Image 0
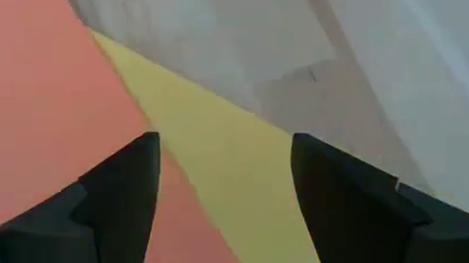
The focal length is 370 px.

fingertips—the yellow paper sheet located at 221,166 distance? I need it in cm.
4.4 centimetres

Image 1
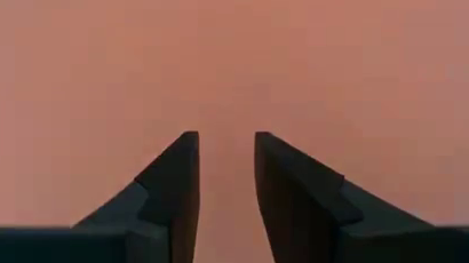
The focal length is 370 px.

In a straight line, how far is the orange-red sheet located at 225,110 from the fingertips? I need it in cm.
3.3 centimetres

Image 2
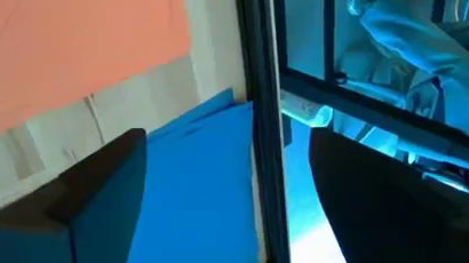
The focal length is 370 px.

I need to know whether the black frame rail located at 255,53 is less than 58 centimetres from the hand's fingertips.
yes

